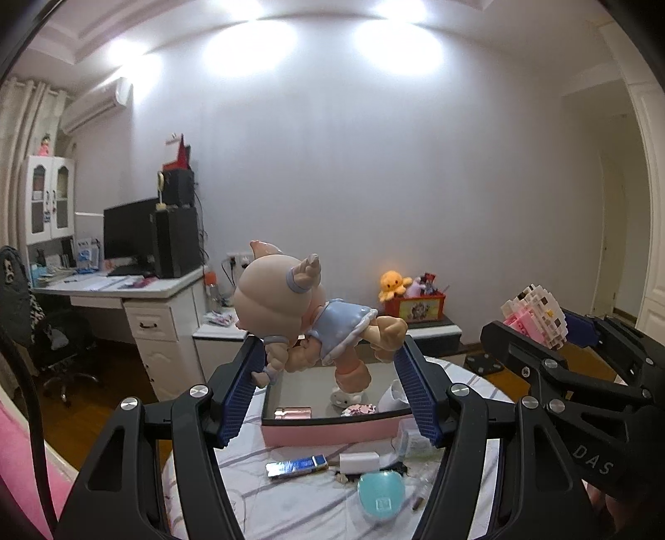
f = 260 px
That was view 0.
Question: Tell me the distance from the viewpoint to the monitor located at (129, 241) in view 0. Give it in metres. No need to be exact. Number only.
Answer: 1.2

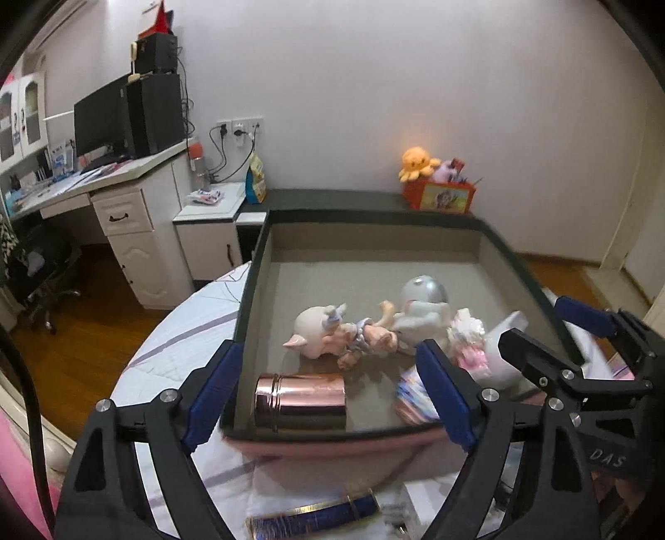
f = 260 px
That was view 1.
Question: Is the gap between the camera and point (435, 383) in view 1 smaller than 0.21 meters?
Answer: yes

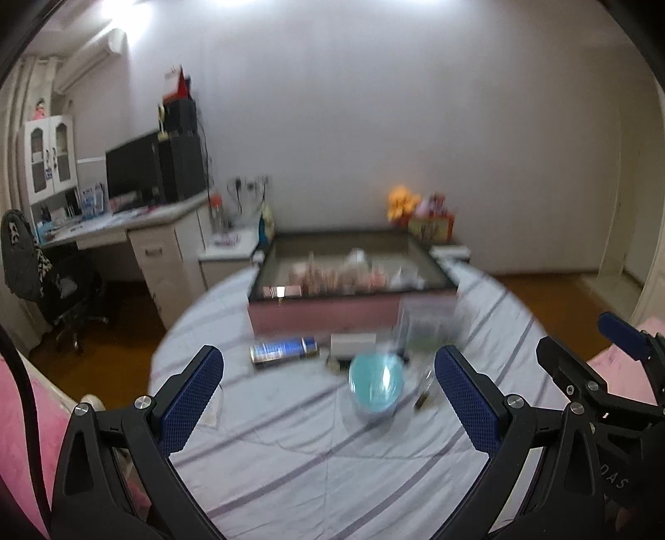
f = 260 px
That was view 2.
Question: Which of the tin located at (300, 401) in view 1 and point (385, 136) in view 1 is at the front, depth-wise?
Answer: tin located at (300, 401) in view 1

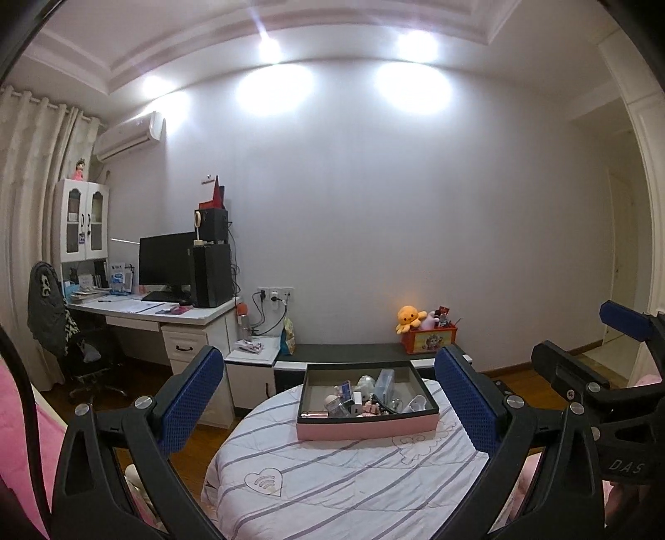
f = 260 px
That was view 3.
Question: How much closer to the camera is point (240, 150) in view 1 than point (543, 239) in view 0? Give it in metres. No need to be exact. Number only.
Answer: 0.4

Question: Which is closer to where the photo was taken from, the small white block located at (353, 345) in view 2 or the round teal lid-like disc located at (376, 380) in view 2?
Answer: round teal lid-like disc

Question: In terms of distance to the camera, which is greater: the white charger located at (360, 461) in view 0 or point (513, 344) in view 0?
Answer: white charger located at (360, 461) in view 0

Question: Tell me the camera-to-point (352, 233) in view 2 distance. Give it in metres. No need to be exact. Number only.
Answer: 0.5

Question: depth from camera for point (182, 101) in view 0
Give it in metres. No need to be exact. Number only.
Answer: 1.2

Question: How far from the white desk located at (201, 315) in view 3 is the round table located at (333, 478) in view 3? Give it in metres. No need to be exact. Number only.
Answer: 1.1

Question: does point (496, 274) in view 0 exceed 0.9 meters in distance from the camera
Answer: yes

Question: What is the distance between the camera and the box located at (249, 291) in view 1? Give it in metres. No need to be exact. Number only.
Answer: 0.2

